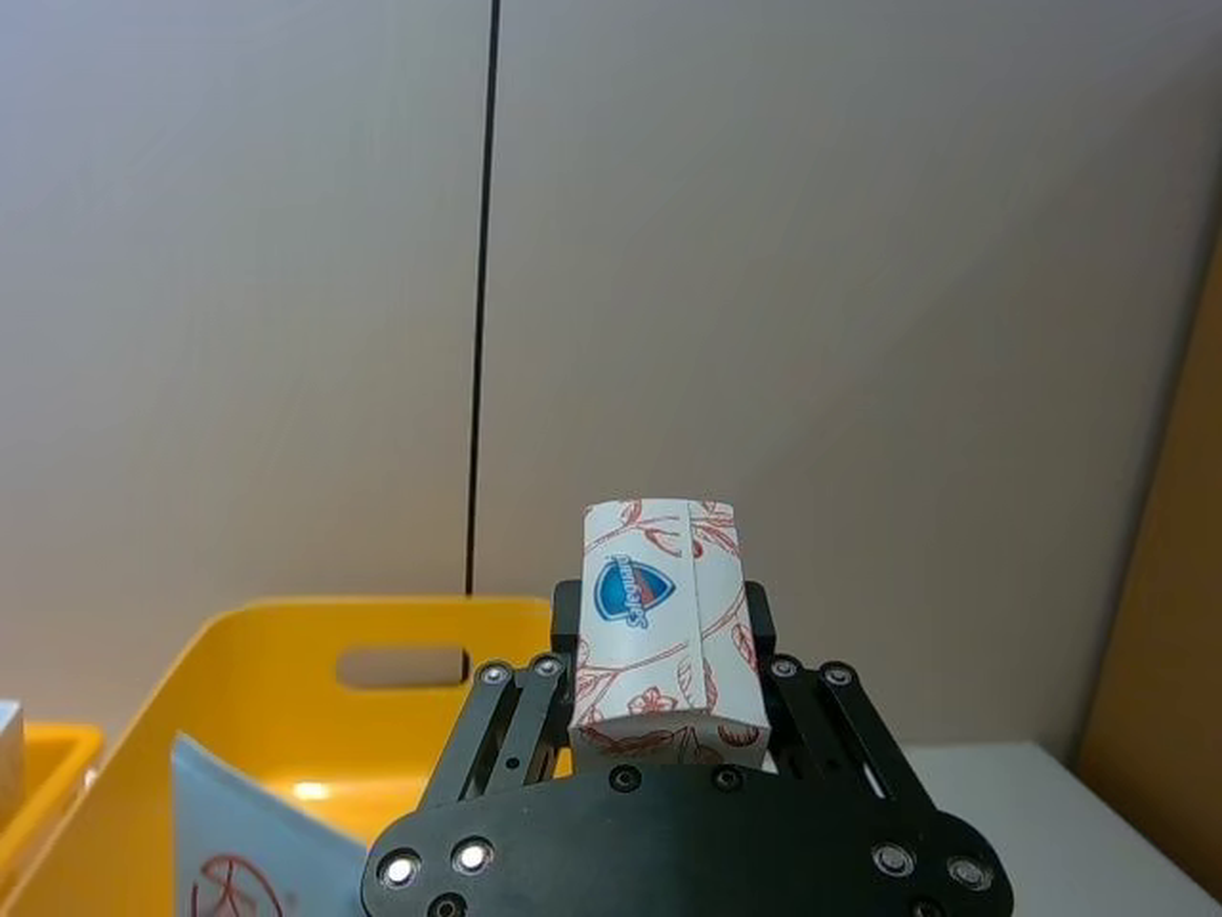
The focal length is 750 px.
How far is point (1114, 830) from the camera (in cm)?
47.4
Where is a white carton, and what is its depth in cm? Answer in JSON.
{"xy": [669, 682], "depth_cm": 13.8}
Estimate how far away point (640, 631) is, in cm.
14.6
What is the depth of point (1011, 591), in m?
0.515
